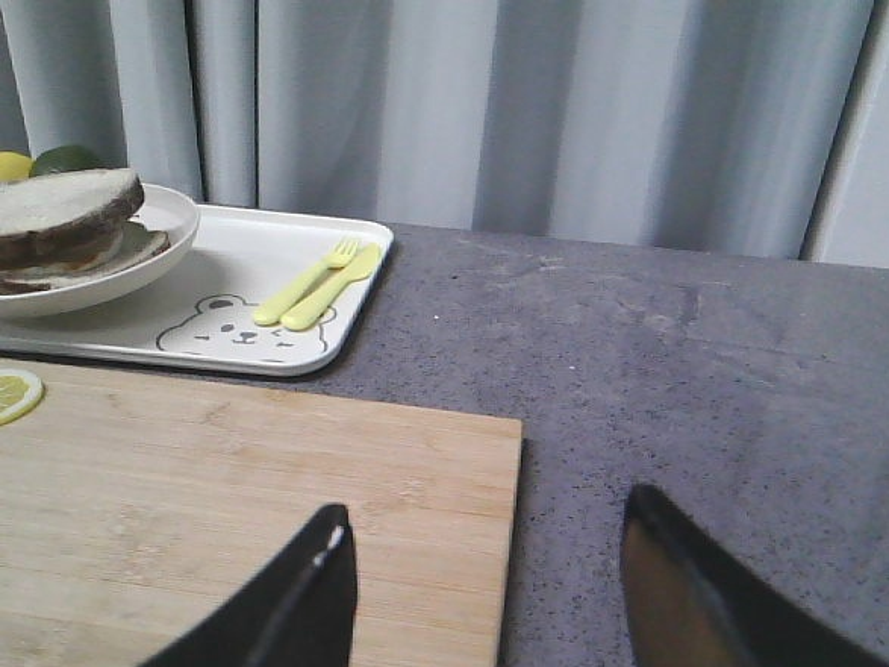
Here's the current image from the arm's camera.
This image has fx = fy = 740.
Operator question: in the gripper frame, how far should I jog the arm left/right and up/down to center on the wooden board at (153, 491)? 16.2 centimetres to the left, 12.2 centimetres down
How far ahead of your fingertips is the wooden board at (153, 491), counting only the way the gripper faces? 21.7 centimetres
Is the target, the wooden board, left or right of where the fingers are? left
